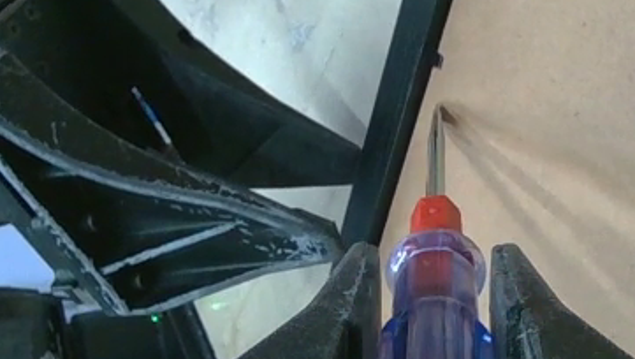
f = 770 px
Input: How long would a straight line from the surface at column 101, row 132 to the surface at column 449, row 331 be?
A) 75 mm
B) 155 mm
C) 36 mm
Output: B) 155 mm
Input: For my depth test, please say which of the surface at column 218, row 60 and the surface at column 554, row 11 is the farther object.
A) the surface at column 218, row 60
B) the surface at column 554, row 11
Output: A) the surface at column 218, row 60
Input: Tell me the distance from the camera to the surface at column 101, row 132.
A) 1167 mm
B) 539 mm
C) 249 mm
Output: C) 249 mm
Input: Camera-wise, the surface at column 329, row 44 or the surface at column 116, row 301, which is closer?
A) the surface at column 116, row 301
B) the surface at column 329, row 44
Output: A) the surface at column 116, row 301
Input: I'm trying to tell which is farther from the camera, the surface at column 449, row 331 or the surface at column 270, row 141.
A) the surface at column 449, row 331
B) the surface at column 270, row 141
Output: B) the surface at column 270, row 141
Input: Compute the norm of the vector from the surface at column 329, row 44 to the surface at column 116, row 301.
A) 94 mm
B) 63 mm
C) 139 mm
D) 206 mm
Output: C) 139 mm
